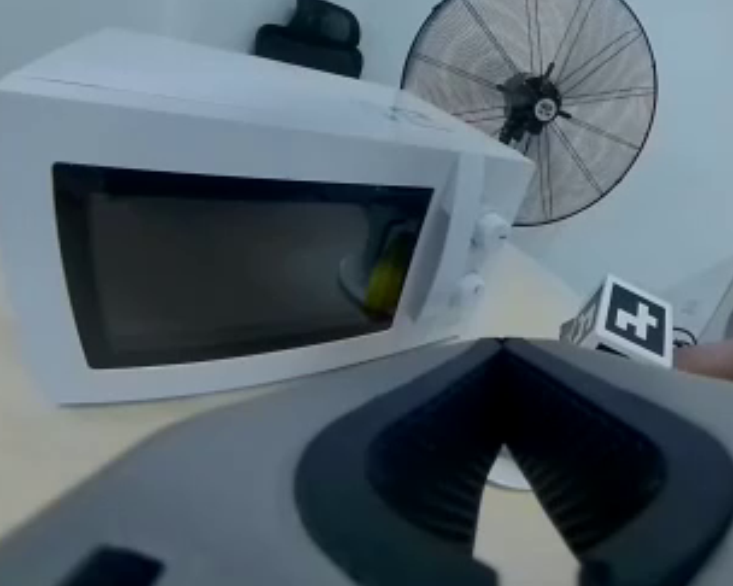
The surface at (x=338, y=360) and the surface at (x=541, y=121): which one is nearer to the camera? surface at (x=338, y=360)
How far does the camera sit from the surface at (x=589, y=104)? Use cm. 80.1
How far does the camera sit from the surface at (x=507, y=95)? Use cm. 86.8
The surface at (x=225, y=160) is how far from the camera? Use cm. 22.0
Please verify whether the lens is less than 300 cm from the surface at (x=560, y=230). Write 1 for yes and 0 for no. 1
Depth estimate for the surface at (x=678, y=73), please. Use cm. 91.2
